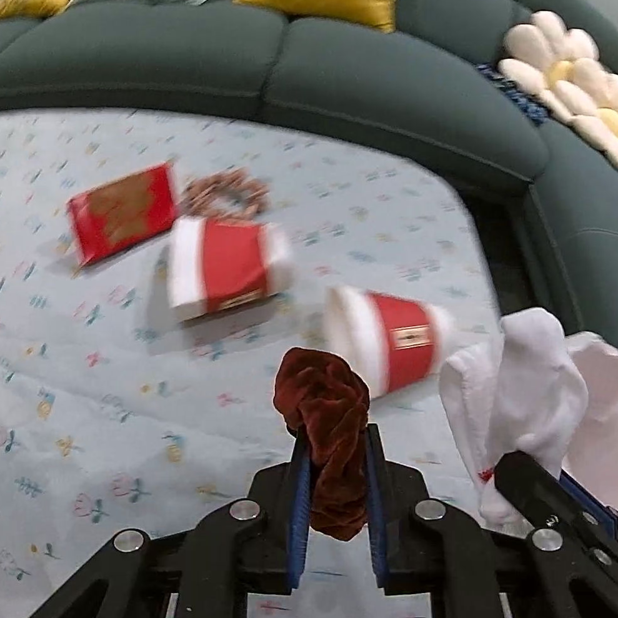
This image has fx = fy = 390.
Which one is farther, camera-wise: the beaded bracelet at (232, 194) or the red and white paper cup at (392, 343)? The beaded bracelet
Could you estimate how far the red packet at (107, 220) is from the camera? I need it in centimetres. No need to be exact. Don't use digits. Twenty-five centimetres
